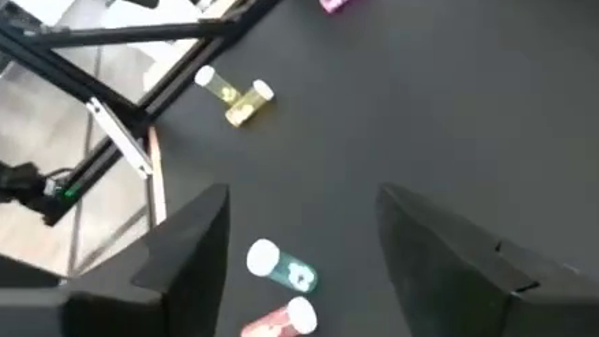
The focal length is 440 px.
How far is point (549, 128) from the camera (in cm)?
30.3
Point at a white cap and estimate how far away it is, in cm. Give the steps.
Location: (262, 258)
Endpoints: (254, 274), (270, 241)
Size in the image = √((270 − 254)² + (274 − 241)²) = 37 px
Real size ≈ 2.8 cm
Depth = focal length × real size / size in the image = 440 × 2.8 / 37 = 33.3 cm
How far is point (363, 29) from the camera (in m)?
0.496
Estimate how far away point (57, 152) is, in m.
3.558
